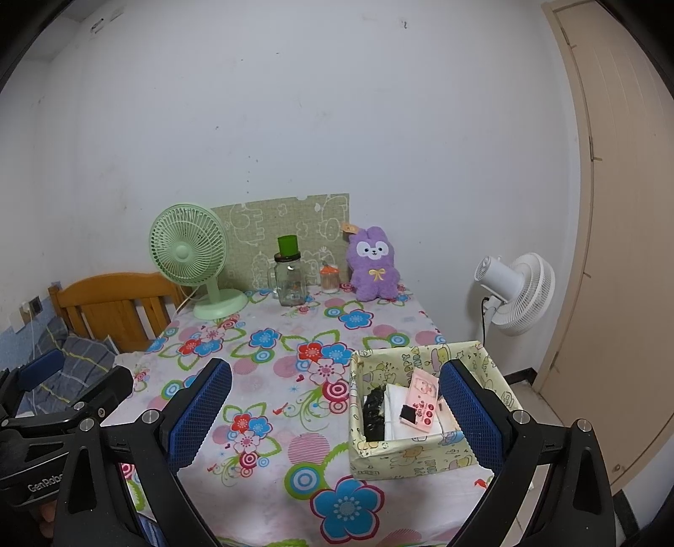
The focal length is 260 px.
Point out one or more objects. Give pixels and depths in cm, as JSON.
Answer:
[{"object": "purple plush rabbit", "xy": [373, 265], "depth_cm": 69.6}, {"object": "yellow patterned box", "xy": [414, 459], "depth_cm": 22.2}, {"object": "flowered table", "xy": [270, 370], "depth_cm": 46.4}, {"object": "green desk fan", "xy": [194, 261], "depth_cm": 55.5}, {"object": "small orange-lidded cup", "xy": [330, 279], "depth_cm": 74.7}, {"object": "white floor fan", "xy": [516, 295], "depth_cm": 67.1}]

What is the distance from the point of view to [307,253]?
80.0 cm

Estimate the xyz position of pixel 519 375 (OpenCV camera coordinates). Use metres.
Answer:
(1.042, 0.494, 1.140)

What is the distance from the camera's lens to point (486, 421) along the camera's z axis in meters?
0.067

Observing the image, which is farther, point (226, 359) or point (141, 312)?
point (141, 312)

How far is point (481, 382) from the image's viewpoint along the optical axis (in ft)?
0.996

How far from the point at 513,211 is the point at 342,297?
71.5 centimetres

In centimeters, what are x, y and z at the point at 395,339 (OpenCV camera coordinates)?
(12.8, 10.7, 53.2)

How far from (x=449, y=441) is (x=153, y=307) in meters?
0.990

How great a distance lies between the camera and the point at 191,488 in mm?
227

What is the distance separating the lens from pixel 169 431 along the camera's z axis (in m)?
0.060

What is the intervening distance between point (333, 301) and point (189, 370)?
1.362 feet

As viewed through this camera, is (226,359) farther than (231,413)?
Yes

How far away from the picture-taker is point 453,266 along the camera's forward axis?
0.843 meters

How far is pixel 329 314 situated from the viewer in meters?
0.651

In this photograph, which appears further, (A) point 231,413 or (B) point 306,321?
(B) point 306,321

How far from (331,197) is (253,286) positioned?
1.244ft

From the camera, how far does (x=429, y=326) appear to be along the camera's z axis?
568 mm
